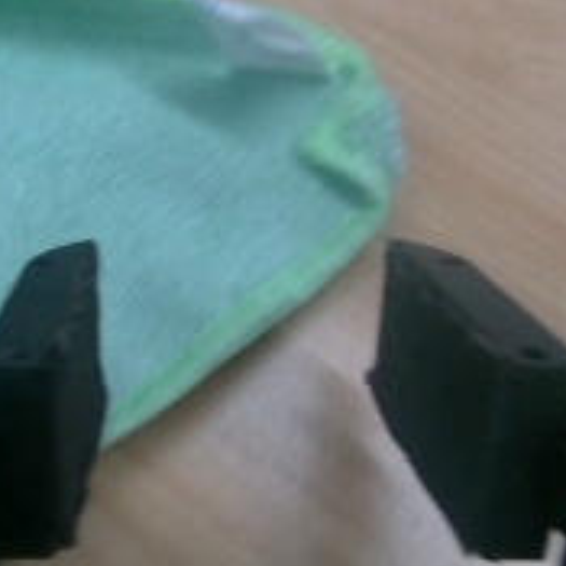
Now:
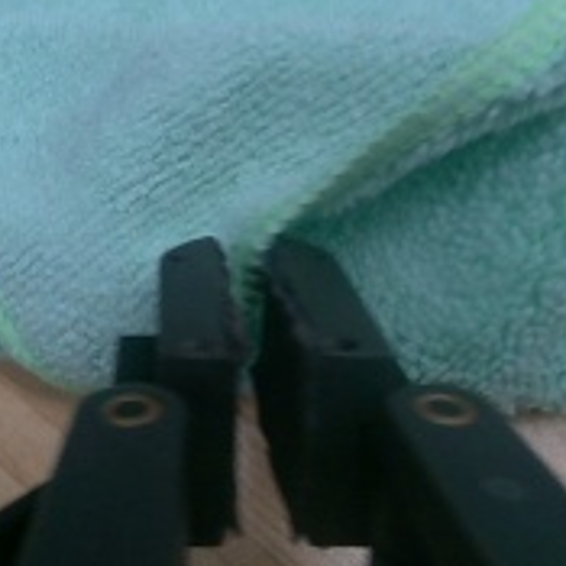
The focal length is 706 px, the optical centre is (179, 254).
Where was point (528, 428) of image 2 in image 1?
hidden
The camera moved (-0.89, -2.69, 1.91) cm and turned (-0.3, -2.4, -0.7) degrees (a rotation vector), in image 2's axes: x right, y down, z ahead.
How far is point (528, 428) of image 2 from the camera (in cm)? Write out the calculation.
In image 1: hidden, so can't triangulate
Estimated depth ≈ 10.0 cm
